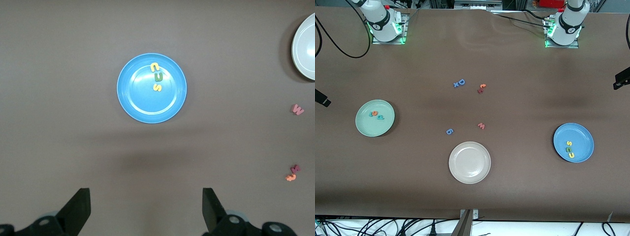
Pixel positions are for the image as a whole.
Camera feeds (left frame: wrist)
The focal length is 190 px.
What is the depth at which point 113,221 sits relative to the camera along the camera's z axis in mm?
624

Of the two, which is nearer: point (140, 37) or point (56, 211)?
point (140, 37)

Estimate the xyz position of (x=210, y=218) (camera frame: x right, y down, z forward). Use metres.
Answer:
(0.034, 0.065, 0.125)

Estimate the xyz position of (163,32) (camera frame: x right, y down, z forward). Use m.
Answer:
(0.012, -0.249, 0.540)

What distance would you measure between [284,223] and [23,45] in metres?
1.000

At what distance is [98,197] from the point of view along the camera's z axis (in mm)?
608

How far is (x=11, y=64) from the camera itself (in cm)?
53.6

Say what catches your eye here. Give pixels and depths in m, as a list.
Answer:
- blue plate (135, 98): 0.559 m

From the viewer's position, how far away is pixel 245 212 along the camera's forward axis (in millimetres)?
640

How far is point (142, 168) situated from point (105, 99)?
0.241 m

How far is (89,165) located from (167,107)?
0.993ft

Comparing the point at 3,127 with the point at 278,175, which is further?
the point at 278,175

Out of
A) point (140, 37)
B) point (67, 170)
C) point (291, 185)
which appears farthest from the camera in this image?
point (291, 185)

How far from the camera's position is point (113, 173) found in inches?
23.54

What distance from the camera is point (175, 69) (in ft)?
1.778

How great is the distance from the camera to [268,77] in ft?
1.878

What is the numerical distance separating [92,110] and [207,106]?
34.5 cm

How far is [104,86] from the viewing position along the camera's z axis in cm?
55.6
